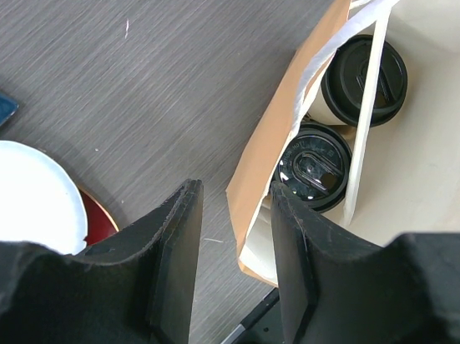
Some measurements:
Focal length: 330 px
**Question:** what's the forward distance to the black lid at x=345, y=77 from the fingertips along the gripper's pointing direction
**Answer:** 15.4 centimeters

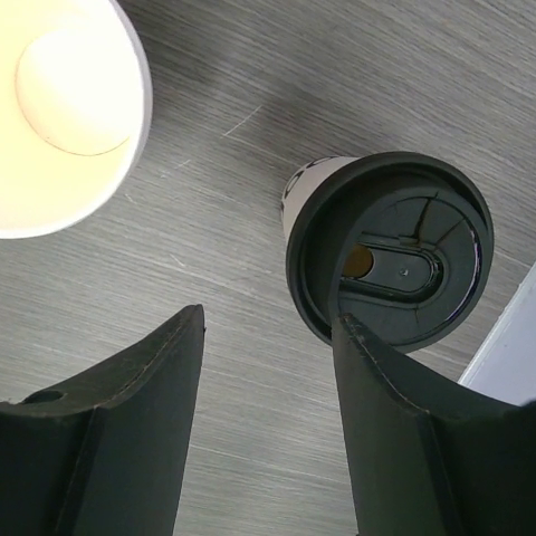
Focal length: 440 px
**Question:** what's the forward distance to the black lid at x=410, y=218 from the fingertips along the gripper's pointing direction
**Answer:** 3.7 centimeters

